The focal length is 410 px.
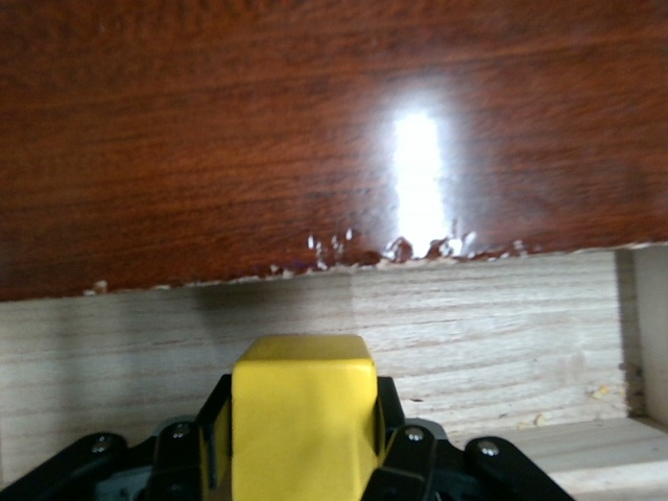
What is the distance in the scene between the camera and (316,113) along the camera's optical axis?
10.3 centimetres

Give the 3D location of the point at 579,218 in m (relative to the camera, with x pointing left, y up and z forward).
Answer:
(-0.063, 0.009, 0.104)

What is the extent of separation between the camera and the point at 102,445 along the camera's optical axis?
10.9 cm

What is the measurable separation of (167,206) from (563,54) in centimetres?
11.0

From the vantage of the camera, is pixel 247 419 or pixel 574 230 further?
pixel 247 419

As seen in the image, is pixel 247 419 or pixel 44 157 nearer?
pixel 44 157

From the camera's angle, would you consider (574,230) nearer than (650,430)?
Yes

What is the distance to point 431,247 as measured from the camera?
0.335 feet

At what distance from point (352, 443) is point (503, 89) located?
0.380ft

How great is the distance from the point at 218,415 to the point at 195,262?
6.1 cm

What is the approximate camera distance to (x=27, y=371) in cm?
17.9

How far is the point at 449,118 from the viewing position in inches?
4.09

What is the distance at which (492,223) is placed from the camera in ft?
0.337

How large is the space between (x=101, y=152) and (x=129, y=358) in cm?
11.4

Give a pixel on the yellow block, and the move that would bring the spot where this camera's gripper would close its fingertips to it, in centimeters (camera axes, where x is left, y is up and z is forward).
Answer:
(304, 419), offset (0.0, 0.5, -3.1)

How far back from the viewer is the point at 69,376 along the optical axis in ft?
0.589

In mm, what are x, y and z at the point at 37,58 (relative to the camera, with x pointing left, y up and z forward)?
(75, 48, 100)

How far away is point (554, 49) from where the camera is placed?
0.106 meters
